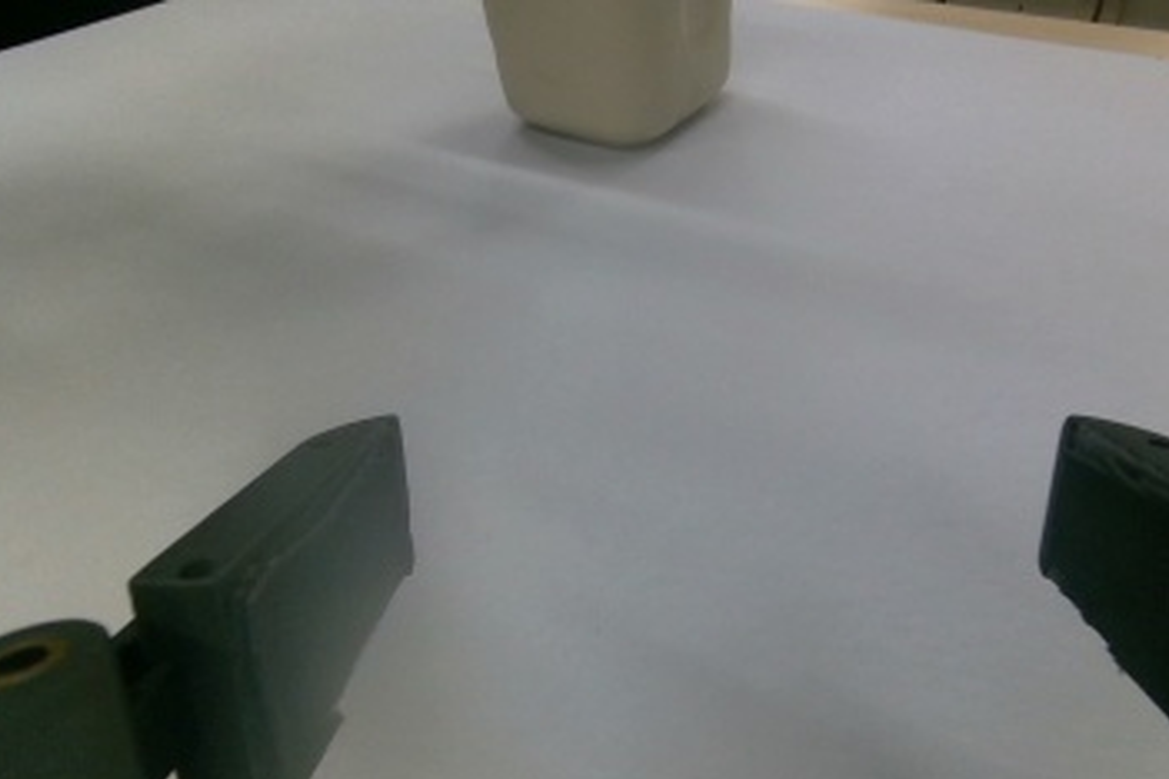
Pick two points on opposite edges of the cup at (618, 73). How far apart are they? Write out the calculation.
Real size ≈ 9.3 cm
Edges: (501, 73), (727, 73)
Size in the image = 727 - 501 = 226 px
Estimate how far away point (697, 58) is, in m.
0.283
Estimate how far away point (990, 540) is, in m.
0.154
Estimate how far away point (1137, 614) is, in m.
0.079
